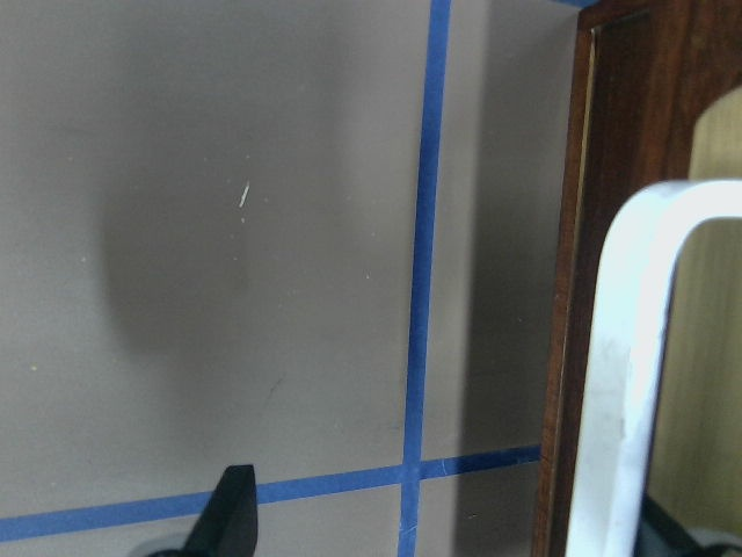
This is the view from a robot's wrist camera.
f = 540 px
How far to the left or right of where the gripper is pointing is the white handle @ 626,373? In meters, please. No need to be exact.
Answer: right 0.05
